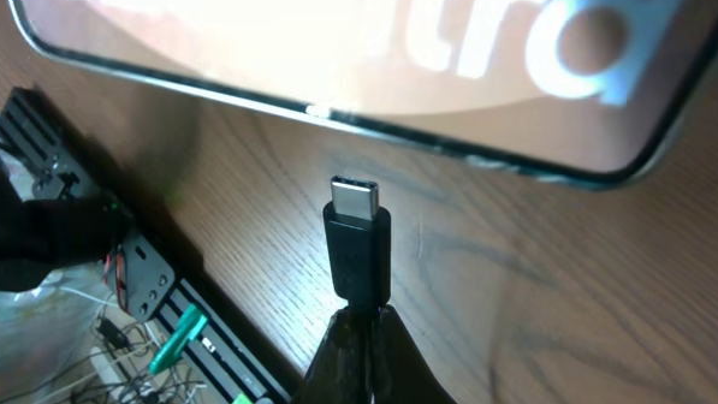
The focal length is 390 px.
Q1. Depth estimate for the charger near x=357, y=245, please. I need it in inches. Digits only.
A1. 3.1

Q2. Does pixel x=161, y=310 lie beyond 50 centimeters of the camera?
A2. No.

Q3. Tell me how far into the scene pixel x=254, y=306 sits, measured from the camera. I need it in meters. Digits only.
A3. 0.352

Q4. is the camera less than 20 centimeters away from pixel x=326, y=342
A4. Yes.

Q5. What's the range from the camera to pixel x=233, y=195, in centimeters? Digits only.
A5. 35.3

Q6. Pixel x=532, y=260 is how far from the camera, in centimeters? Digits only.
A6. 27.7

